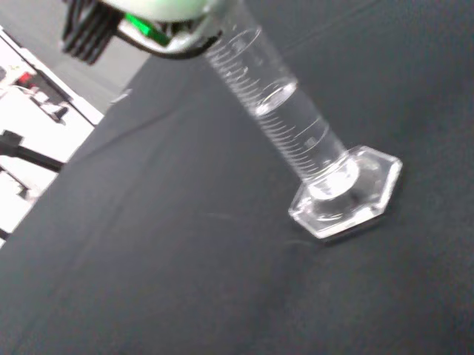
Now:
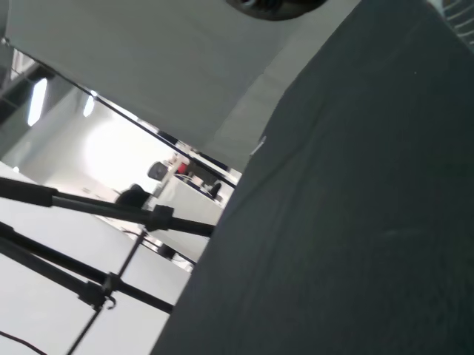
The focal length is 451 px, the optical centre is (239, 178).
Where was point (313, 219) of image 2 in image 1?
[162, 186]
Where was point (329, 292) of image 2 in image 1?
[163, 247]
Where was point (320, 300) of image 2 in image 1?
[154, 251]
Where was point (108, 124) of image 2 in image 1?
out of view
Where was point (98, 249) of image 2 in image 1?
out of view
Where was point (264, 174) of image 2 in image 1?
[124, 128]
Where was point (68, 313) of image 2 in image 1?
out of view
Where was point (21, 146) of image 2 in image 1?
out of view
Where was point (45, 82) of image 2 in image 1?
out of view
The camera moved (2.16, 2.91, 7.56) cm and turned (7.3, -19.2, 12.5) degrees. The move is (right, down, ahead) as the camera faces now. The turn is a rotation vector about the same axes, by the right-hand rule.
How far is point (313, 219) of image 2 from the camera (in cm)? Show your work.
Match in image 1: (162, 186)
Lens distortion: small
Without the rotation = (162, 186) rotated by (-7.3, 19.2, -12.5) degrees = (324, 244)
Disparity in y = 244 - 219 = 25 px
Pixels from centre = 244 - 178 = 66 px
Depth = (focal length * move down - pixels from centre * move ahead) / disparity = (451 * 2.91 - 66 * 7.56) / 25 = (1312.41 - 498.96) / 25 = 813.45 / 25 = 32.5 cm
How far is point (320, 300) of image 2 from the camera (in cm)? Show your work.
Match in image 1: (154, 251)
Lens distortion: small
Without the rotation = (154, 251) rotated by (-7.3, 19.2, -12.5) degrees = (330, 312)
Disparity in y = 312 - 300 = 12 px
Pixels from centre = 312 - 178 = 134 px
Depth = (focal length * move down - pixels from centre * move ahead) / disparity = (451 * 2.91 - 134 * 7.56) / 12 = (1312.41 - 1013.04) / 12 = 299.37 / 12 = 24.9 cm
